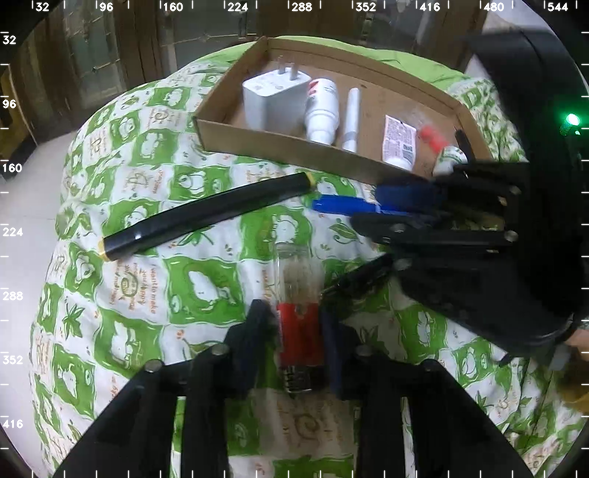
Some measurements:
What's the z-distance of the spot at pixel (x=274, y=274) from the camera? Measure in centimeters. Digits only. 12
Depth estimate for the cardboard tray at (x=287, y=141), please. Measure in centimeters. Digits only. 14
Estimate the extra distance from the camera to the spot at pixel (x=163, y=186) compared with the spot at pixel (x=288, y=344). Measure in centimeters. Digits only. 3
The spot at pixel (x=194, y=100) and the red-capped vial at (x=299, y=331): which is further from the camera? spot at pixel (x=194, y=100)
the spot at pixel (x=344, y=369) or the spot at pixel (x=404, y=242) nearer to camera spot at pixel (x=344, y=369)
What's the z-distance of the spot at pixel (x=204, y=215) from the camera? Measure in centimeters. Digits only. 12
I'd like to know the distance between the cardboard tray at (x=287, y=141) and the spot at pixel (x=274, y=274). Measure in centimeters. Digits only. 9
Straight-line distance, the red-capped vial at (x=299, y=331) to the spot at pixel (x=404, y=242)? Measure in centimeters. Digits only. 7
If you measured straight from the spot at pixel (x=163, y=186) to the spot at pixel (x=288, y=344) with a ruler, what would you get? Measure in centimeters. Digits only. 13
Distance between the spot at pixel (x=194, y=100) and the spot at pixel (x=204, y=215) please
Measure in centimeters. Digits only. 15
